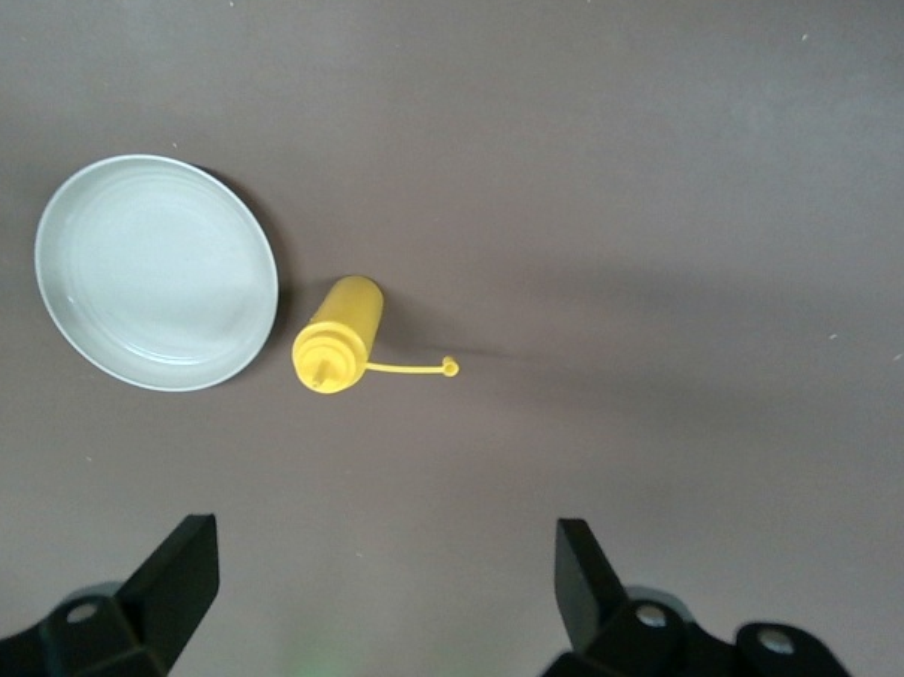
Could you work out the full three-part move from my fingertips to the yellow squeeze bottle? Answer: Left: 46 mm / up: 23 mm / forward: 194 mm.
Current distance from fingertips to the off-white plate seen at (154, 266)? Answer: 404 mm.
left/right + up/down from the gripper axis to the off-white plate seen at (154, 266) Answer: Left: 218 mm / up: 67 mm.
